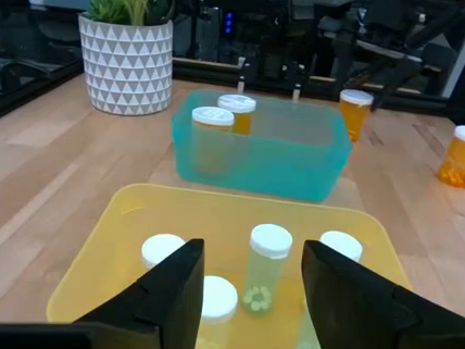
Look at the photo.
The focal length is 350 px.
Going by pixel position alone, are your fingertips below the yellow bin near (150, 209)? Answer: yes
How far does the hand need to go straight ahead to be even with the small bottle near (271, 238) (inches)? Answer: 4.2 inches
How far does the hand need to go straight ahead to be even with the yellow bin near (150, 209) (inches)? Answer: 5.8 inches
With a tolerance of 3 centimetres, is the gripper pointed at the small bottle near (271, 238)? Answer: no
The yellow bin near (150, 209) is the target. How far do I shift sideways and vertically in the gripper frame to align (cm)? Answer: 6.4 centimetres left; 4.2 centimetres down
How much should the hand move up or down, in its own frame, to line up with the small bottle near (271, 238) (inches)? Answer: 1.8 inches down
